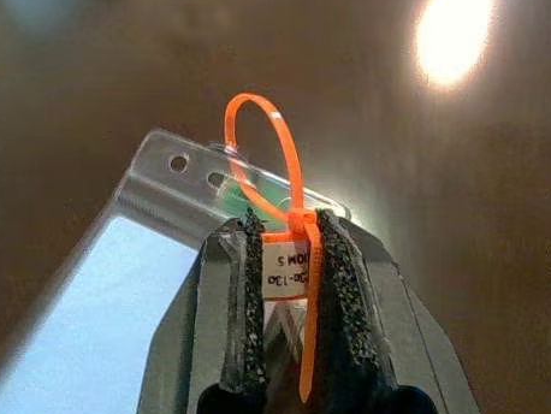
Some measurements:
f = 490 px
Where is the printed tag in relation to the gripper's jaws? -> The printed tag is between the gripper's two jaws.
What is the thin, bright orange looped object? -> A plastic cable tie
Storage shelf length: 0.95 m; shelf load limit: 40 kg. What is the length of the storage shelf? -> The storage shelf is 0.95 m long.
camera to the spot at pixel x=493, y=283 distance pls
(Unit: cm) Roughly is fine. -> 13 centimetres.
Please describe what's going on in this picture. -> A dark gripper with rough, speckled pads on its jaws is holding an orange looped tie that has a small printed tag. The tie passes through a clear plastic holder with a pale insert, which extends to the lower left. Behind them is a dark brownish surface with a bright reflection of light near the top right.
